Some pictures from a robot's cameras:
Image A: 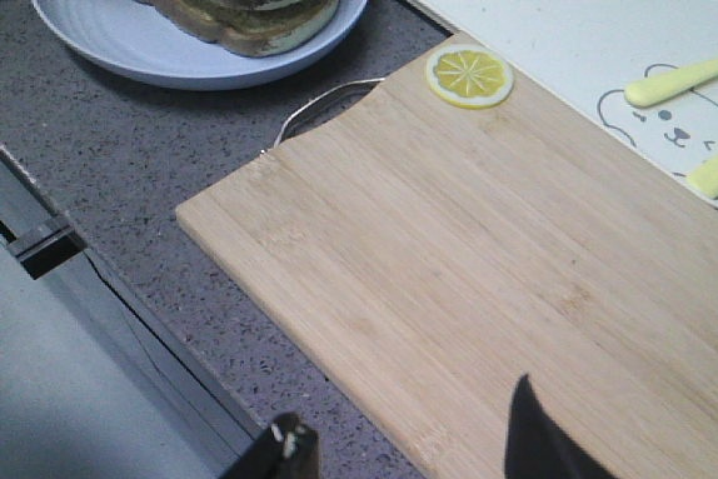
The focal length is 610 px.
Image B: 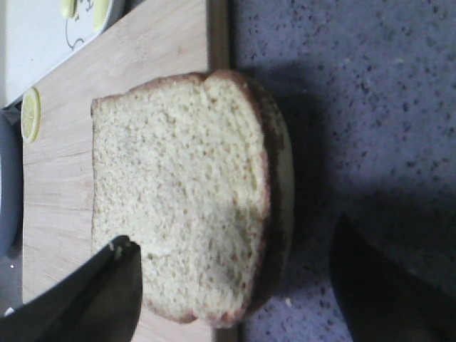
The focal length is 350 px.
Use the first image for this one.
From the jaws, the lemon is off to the right as seen in the photo.
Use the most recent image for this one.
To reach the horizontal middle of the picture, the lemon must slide right.
